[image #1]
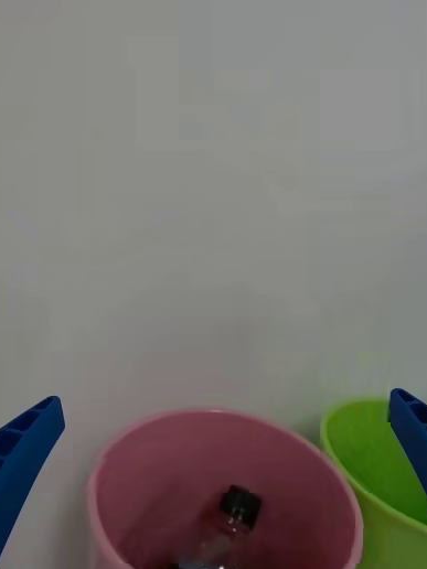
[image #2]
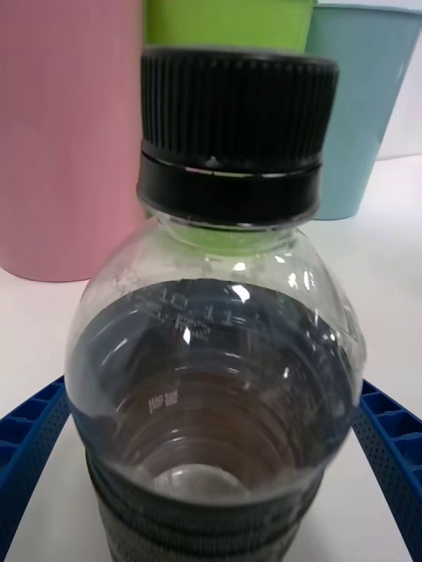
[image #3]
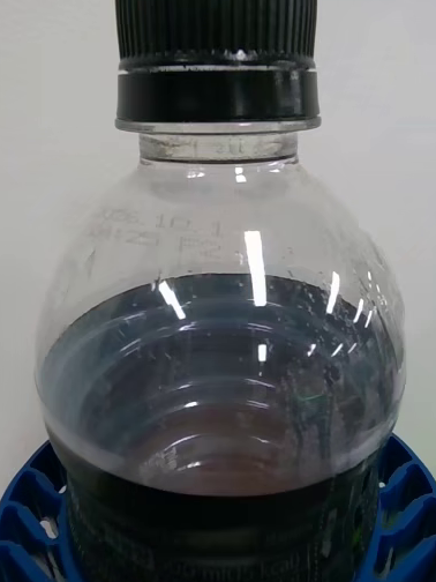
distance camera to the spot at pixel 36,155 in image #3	0.204 m
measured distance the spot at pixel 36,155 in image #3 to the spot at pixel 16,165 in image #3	0.010 m
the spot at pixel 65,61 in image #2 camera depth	0.220 m
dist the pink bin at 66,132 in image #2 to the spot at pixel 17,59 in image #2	0.048 m
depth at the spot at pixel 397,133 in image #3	0.251 m
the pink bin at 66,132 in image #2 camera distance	0.244 m
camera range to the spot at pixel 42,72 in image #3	0.198 m
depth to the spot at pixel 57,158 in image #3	0.207 m
